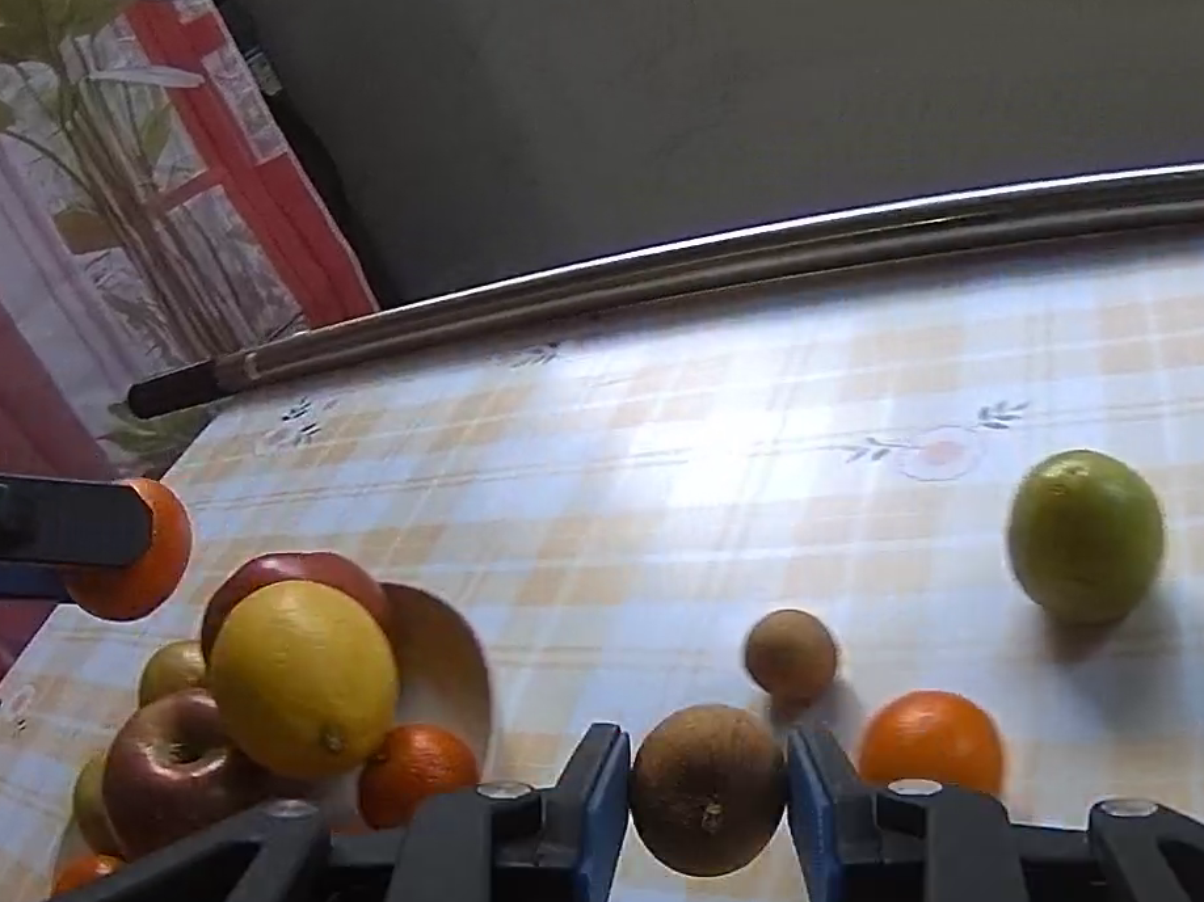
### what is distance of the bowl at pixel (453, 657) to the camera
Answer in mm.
Estimated at 317 mm.

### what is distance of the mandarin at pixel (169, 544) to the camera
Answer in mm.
Estimated at 191 mm.

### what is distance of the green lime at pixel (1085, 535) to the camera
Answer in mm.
Estimated at 237 mm.

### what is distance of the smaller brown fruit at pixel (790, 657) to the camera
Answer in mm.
Estimated at 267 mm.

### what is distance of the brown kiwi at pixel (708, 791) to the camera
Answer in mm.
Estimated at 123 mm.

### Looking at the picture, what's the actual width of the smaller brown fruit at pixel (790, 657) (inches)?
Something like 1.0 in.

